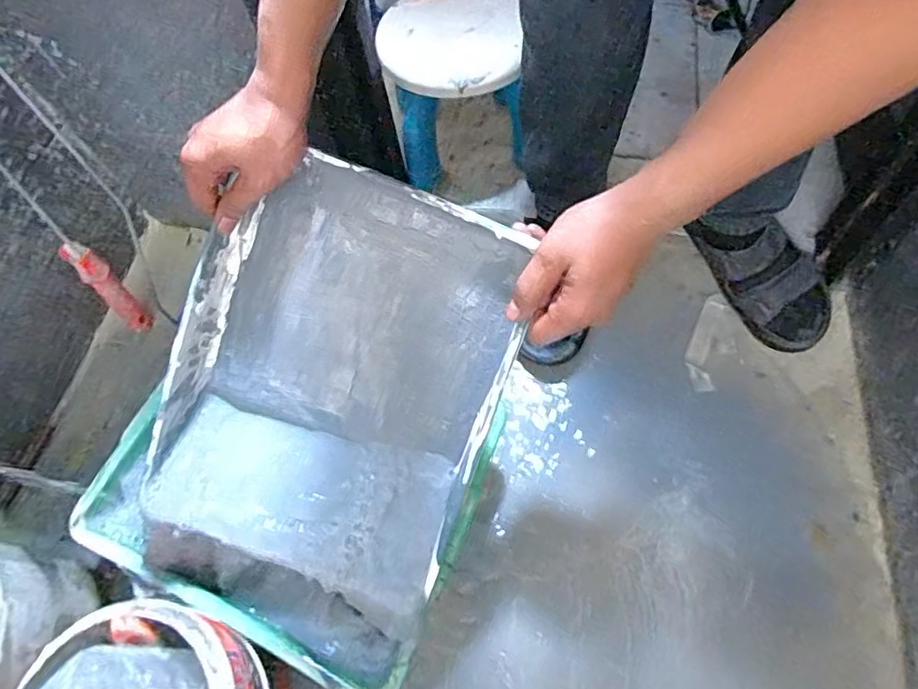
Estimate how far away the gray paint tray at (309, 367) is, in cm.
52.0
